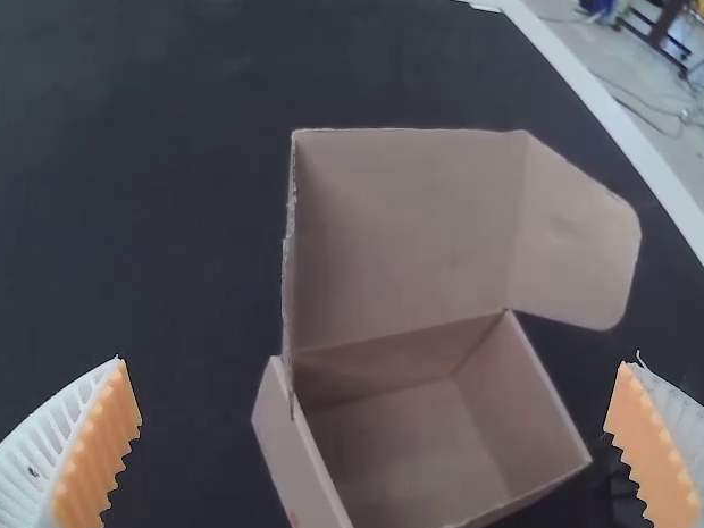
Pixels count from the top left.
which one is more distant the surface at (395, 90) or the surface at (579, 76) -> The surface at (579, 76).
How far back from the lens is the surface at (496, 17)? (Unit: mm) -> Around 1015 mm.
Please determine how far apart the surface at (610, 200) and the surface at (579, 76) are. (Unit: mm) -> Around 720 mm.
